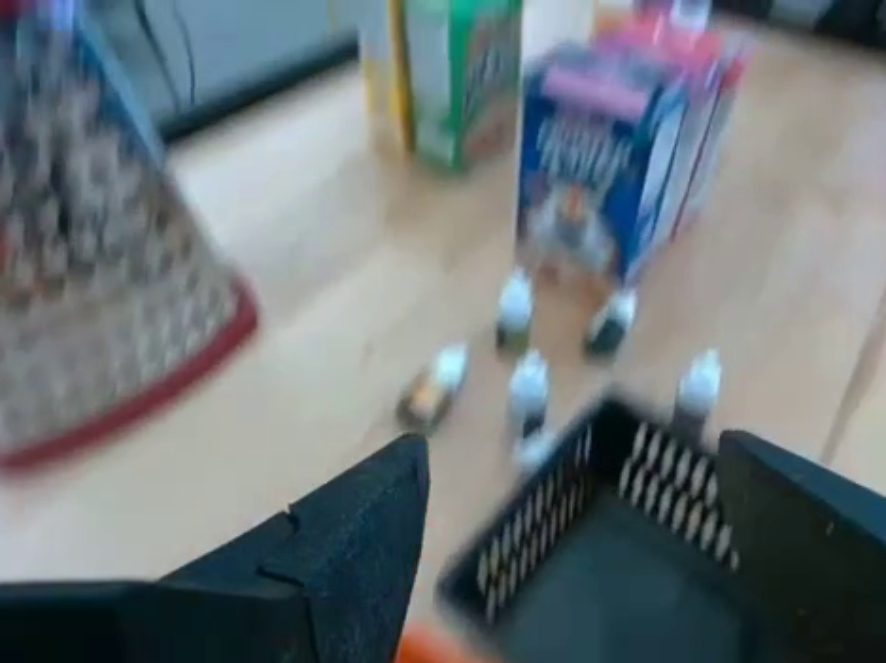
> Sweeping your eyes across from the left edge, would the small bottle at pixel 699,388 be seen after or before the midpoint?
After
> Suppose a half-photo thumbnail must include the part of the black basket at pixel 594,588. Which half, left or right, should it show?
Right
